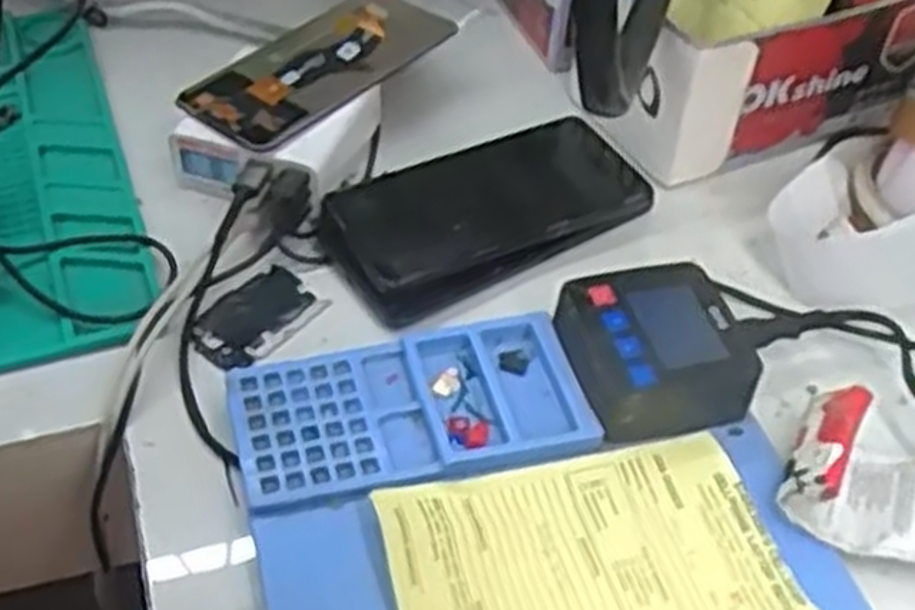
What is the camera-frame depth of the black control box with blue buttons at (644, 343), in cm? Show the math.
Opposite edges: (565, 354), (758, 354)
Actual span parallel to the image plane ≈ 8.4 cm
Apparent span = 758 - 565 = 193 px
Focal length ≈ 1120 px
Distance = focal length * actual span / apparent span = 1120 * 8.4 / 193 = 48.7 cm
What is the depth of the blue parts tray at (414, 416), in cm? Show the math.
Opposite edges: (235, 444), (575, 377)
Actual span parallel to the image plane ≈ 14.7 cm
Apparent span = sqrt((575 - 235)^2 + (444 - 377)^2) = 347 px
Distance = focal length * actual span / apparent span = 1120 * 14.7 / 347 = 47.4 cm
